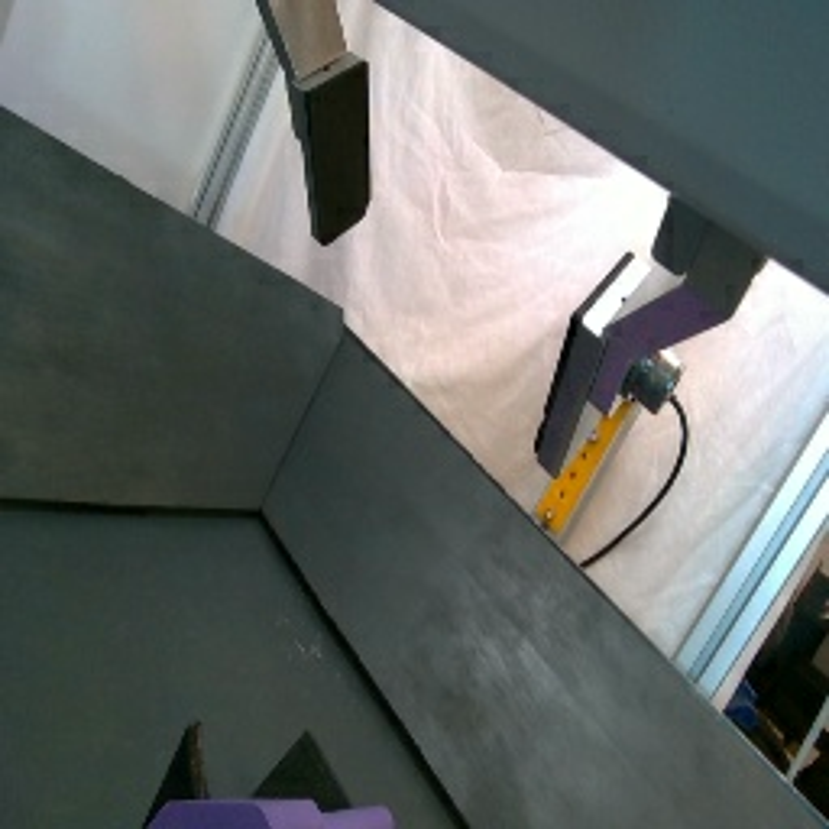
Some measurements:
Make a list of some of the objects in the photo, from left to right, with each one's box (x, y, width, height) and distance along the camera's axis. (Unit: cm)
1. dark gray bin: [0, 113, 823, 716], 47.8 cm
2. white fabric sheet: [220, 0, 609, 654], 71.3 cm
3. yellow metal bar: [534, 402, 104, 132], 55.6 cm
4. aluminum profile frame: [677, 414, 152, 285], 45.4 cm

